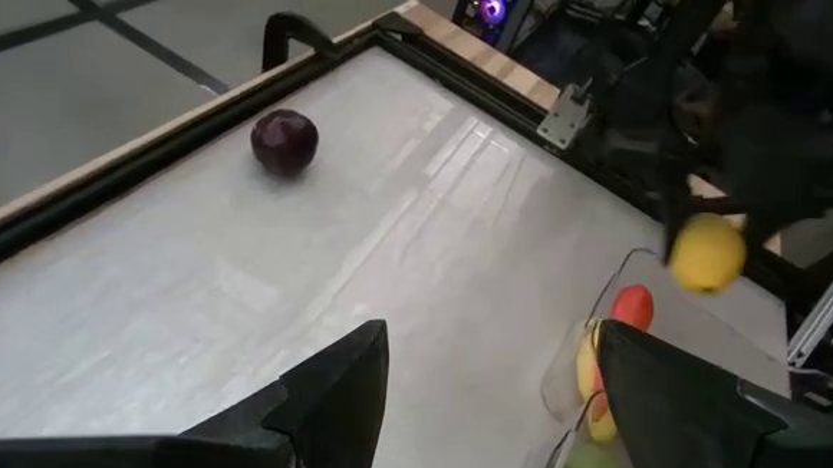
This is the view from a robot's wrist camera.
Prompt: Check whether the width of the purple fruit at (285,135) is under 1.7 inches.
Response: No

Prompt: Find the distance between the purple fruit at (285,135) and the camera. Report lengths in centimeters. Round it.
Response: 47 centimeters

